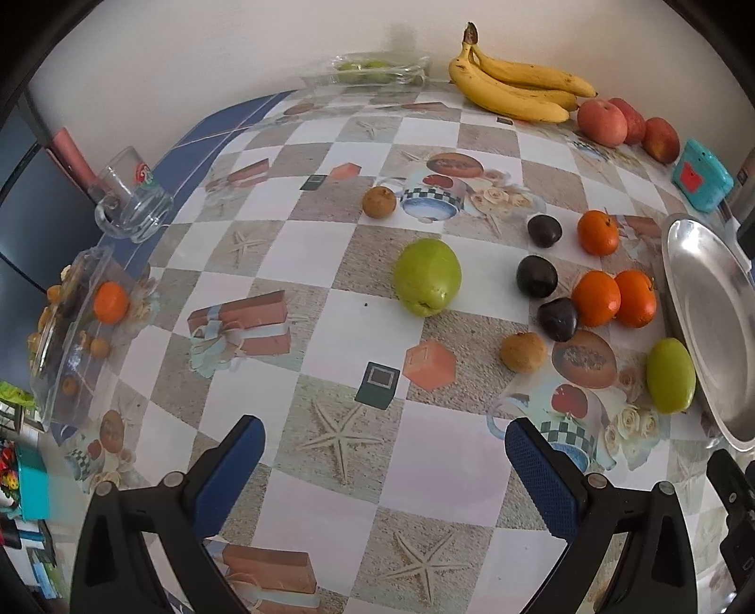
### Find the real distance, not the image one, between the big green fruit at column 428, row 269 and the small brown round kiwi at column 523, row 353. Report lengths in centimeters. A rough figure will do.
7

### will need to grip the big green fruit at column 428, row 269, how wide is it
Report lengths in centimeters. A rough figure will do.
4

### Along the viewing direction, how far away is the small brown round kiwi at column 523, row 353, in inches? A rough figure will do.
6

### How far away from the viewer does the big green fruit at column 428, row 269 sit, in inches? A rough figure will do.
6

